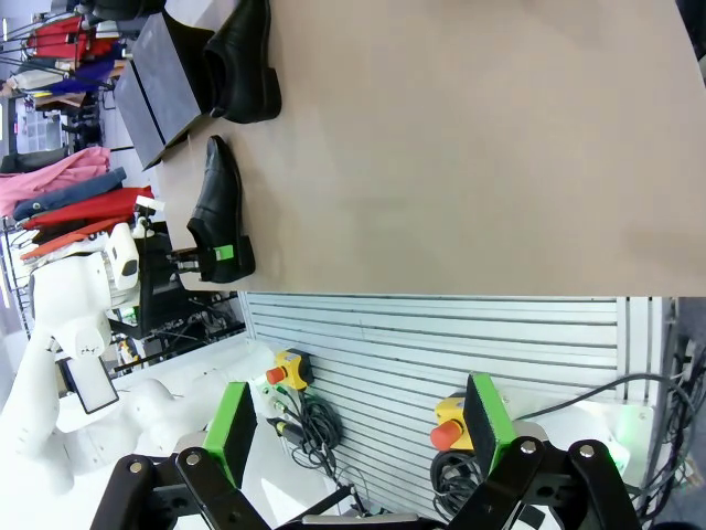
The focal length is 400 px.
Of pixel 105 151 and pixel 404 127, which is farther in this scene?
pixel 105 151

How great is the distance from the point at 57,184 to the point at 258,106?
6.068 ft

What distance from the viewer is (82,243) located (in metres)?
1.619

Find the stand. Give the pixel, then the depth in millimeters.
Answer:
(164, 76), 653 millimeters

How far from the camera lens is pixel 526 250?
0.351 metres

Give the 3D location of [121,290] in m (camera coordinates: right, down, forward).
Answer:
(-0.342, 0.028, 0.524)

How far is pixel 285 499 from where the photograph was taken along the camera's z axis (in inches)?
45.10

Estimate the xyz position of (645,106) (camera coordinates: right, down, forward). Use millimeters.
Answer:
(229, -129, 234)

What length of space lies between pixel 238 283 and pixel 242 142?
0.292m

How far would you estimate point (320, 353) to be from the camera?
0.912 meters

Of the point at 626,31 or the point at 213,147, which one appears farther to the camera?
the point at 213,147

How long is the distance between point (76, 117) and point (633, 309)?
5756mm

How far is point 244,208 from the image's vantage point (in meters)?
0.717

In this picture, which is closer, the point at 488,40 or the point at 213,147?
the point at 488,40

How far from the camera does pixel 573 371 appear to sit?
471mm

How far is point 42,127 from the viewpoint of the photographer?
3715 mm

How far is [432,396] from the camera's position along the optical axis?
67.8 cm

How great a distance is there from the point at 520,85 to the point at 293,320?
0.771m
